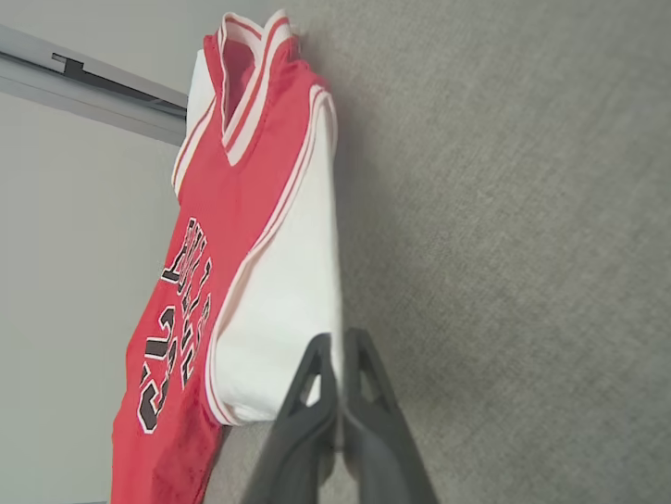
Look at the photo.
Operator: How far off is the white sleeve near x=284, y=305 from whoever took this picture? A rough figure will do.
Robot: around 16 cm
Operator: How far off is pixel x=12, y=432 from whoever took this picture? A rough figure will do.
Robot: around 82 cm
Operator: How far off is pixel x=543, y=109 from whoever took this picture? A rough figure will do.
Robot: around 12 cm
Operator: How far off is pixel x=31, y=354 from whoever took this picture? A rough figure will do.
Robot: around 75 cm
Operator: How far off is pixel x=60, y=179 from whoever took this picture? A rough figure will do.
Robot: around 62 cm
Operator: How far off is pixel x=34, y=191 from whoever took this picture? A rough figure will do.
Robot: around 62 cm
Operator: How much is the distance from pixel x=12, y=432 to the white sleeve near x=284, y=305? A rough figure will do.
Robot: around 94 cm
